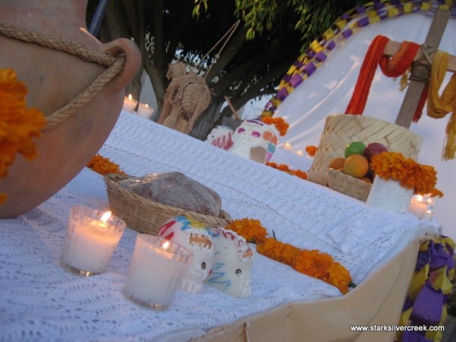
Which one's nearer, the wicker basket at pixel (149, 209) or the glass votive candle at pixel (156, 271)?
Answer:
glass votive candle
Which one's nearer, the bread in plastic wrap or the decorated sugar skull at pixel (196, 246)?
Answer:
decorated sugar skull
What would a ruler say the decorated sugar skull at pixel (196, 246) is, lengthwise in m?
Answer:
0.086
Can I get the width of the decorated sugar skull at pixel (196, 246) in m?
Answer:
0.061
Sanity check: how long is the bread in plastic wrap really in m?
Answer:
0.142
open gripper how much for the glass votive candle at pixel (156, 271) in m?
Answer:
0.052
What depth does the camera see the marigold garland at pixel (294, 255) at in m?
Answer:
1.061
